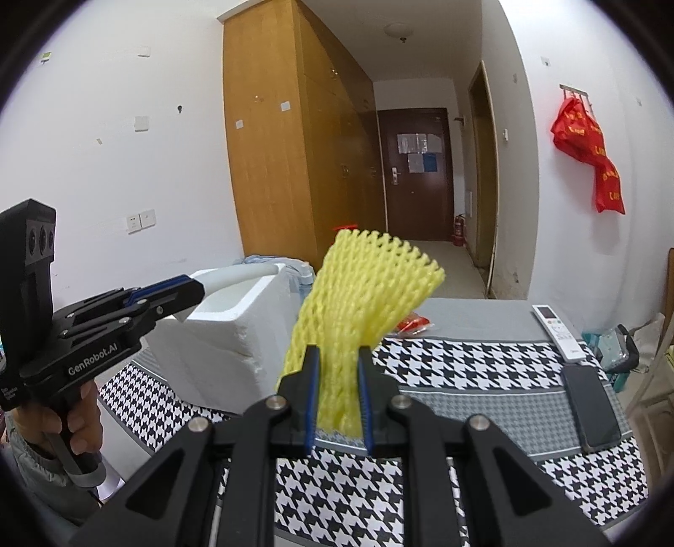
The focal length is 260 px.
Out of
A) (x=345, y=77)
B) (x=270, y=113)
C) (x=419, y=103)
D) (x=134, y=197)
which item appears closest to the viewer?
(x=134, y=197)

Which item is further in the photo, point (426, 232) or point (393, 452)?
point (426, 232)

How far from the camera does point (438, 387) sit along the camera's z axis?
0.33 m

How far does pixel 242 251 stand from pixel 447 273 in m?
2.04

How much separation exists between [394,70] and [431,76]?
59.5 cm

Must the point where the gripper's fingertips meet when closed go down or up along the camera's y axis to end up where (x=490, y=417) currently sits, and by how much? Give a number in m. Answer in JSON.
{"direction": "down", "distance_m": 0.133}

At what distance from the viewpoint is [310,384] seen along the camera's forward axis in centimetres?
8.6

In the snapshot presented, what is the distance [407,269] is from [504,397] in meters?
0.30

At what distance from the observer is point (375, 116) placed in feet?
10.31

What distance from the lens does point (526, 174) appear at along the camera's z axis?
1042mm

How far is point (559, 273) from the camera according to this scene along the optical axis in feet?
3.34

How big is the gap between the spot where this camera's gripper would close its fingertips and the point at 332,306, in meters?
0.03

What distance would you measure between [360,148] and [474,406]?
2.70 meters

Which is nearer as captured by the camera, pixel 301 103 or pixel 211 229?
pixel 301 103

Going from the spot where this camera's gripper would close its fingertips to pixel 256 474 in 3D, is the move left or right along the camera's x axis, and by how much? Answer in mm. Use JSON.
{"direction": "left", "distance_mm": 20}

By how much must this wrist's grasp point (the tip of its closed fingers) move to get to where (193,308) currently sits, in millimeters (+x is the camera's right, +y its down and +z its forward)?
(-112, -20, 48)

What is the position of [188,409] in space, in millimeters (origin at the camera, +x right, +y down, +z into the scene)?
(-234, 193, 323)

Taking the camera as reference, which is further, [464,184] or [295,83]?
[464,184]

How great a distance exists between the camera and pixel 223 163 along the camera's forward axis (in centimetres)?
148.4

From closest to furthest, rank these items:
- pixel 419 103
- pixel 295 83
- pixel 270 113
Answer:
pixel 295 83, pixel 270 113, pixel 419 103

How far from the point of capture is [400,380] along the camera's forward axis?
0.36m

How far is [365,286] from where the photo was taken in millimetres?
131

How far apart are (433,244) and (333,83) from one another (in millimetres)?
2613

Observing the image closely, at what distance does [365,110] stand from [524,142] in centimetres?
227.2

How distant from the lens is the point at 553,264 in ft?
3.33

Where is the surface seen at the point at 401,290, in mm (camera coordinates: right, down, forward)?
(33, 2, 129)

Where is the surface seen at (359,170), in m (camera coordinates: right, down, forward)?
(0.232, -1.194, 2.453)
